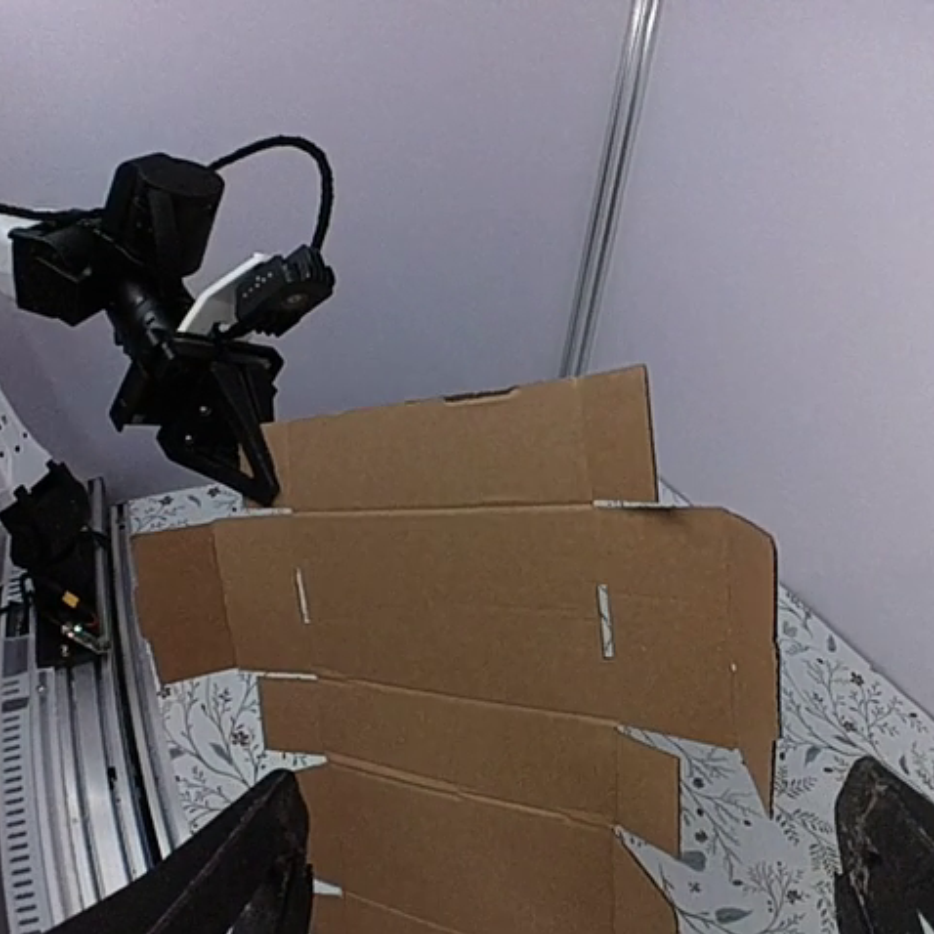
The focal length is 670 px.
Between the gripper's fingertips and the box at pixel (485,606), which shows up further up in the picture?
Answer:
the box at pixel (485,606)
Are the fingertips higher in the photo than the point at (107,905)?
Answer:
yes
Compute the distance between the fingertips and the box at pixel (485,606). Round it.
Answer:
7 inches
